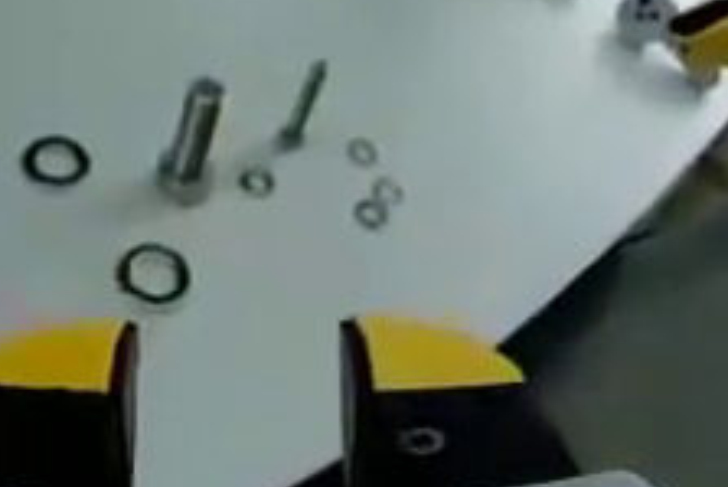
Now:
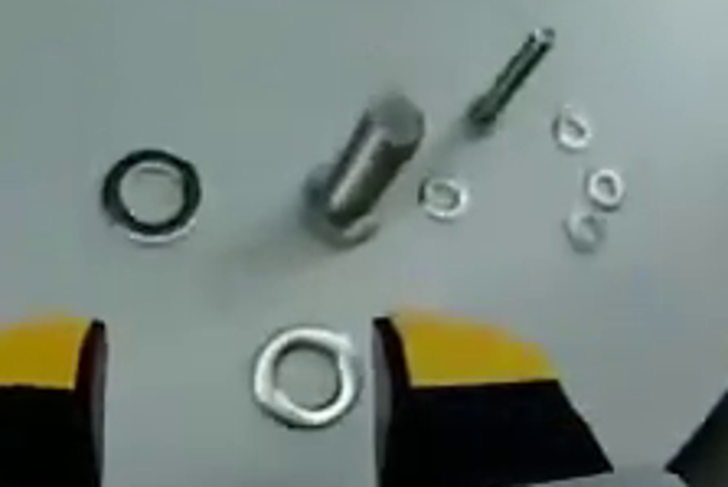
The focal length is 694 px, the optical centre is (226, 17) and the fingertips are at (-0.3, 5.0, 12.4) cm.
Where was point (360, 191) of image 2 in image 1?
[192, 155]
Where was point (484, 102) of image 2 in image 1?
[292, 122]
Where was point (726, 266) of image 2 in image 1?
[500, 253]
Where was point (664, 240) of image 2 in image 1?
[437, 229]
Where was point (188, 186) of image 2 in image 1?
[81, 159]
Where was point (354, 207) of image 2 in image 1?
[189, 170]
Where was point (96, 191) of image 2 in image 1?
[18, 160]
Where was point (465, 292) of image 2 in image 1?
[272, 240]
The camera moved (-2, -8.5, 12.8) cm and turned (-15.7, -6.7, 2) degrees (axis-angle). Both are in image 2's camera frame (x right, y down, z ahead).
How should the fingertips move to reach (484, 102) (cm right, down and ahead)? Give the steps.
Match in image 1: (292, 122)
Lens distortion: large, but it mostly cancels out here
Without the rotation = (292, 122) rotated by (15.7, 6.7, -2) degrees = (376, -73)
Parallax in y = -73 − 102 = -175 px
Pixels from centre = -73 − 17 = -90 px
Depth = (focal length × move down − pixels from centre × move ahead) / parallax = (694 × (-8.5) − (-90) × 12.8) / (-175) = (-5899 − (-1152)) / (-175) = -4747 / (-175) = 27.1 cm
Right of the camera ≈ 10.6 cm
Down from the camera ≈ 3.5 cm
From the fingertips = (right, down, depth) − fingertips = (10.6, 3.5, 27.1) − (-0.3, 5.0, 12.4) = (10.9, -1.5, 14.7) cm
Would closing now pinch that exact spot? no
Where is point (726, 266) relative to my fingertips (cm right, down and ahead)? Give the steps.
Match in image 1: (500, 253)
Lens distortion: too large to triangulate
Depth by eye ≈ 24.3 cm
Right of the camera ≈ 23.0 cm
Down from the camera ≈ 11.5 cm
From the fingertips = (right, down, depth) − fingertips = (23.0, 11.5, 24.3) − (-0.3, 5.0, 12.4) = (23.3, 6.5, 11.9) cm
Would closing now pinch that exact spot? no
